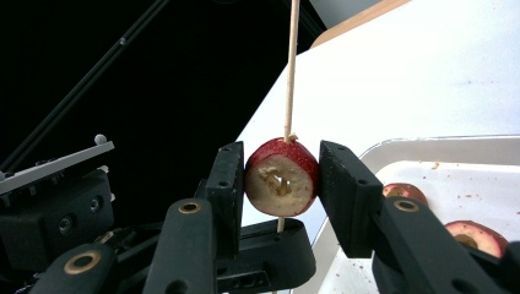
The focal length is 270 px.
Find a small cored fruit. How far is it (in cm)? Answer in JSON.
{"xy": [282, 168], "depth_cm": 8.4}
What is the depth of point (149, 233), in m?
0.132
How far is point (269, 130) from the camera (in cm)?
43.2
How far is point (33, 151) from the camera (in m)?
0.936
